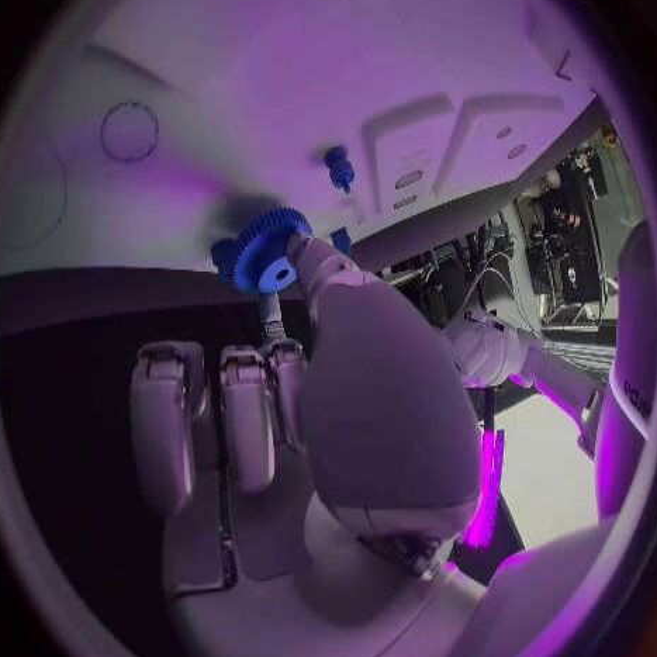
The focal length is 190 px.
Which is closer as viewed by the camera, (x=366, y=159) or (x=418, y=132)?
(x=418, y=132)

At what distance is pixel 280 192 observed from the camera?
0.109 meters

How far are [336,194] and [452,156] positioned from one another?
0.321ft

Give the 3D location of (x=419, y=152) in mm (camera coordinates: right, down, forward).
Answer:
(62, -95, 98)

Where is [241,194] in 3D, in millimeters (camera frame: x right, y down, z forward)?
(-52, -64, 95)

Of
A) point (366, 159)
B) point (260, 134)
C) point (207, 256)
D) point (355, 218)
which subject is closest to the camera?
point (260, 134)

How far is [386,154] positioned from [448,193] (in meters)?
0.133

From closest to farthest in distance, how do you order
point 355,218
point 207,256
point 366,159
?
point 366,159
point 207,256
point 355,218

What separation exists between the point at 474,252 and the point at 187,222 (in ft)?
2.746

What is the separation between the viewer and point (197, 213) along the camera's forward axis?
8.9 cm

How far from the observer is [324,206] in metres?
0.145

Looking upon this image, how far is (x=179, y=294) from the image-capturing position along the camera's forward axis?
18.5cm

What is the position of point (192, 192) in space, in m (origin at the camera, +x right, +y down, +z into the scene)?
(-0.071, -0.058, 0.073)

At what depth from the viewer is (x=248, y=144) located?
6.7 centimetres

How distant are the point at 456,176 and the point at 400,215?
0.261 ft

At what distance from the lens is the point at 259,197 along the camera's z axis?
105 millimetres

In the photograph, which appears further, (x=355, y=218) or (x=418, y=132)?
(x=355, y=218)

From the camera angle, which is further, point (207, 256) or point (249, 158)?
point (207, 256)

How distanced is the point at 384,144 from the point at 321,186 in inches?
1.97

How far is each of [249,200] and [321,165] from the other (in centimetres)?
4.8

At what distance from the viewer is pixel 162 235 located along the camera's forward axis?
0.086 metres

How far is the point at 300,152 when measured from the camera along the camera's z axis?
85mm

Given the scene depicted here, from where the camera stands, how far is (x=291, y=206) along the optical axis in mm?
128
